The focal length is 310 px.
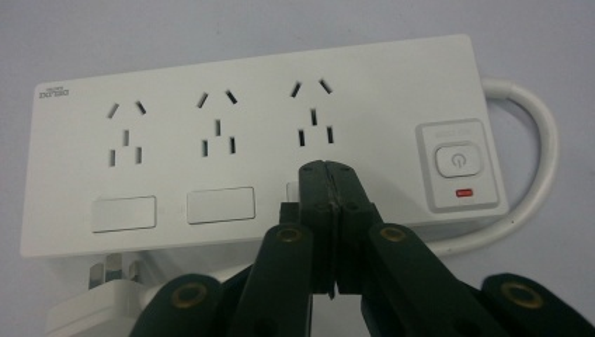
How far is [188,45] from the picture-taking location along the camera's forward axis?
0.175 m

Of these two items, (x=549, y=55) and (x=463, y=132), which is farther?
(x=549, y=55)

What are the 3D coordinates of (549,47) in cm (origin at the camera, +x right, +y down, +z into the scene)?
(13.3, -6.4, 15.9)

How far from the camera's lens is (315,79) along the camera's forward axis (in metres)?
0.140

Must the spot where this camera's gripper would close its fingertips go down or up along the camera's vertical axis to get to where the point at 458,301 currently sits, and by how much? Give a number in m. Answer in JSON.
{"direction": "down", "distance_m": 0.016}

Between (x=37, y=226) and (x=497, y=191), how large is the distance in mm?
202

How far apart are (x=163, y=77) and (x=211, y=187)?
0.194ft

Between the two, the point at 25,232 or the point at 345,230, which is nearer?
the point at 345,230

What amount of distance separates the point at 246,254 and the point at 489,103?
14.6 centimetres

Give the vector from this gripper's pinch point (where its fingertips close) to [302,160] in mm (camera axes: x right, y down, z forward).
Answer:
(-6, -10, 22)

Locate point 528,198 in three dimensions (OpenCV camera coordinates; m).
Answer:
(0.109, 0.015, 0.143)

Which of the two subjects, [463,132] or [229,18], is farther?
[229,18]

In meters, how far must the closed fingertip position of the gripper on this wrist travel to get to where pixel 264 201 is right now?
0.031

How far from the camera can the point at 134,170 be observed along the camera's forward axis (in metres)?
0.139

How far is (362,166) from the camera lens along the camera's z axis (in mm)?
132

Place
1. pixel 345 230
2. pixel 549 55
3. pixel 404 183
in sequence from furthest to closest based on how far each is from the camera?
pixel 549 55
pixel 404 183
pixel 345 230

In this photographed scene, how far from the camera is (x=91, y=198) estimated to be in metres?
0.138

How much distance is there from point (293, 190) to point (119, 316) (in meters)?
0.085

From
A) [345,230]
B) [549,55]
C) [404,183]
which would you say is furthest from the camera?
[549,55]

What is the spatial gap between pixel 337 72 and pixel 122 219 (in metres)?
0.117

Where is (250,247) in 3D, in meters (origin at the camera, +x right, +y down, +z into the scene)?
(-0.023, 0.039, 0.151)

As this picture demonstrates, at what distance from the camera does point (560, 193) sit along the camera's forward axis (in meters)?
0.147

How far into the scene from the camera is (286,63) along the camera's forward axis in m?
0.143

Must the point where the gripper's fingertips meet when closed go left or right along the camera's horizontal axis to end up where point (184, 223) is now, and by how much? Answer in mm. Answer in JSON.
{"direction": "left", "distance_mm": 58}

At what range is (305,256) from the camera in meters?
0.064

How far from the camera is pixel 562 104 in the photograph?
0.154 meters
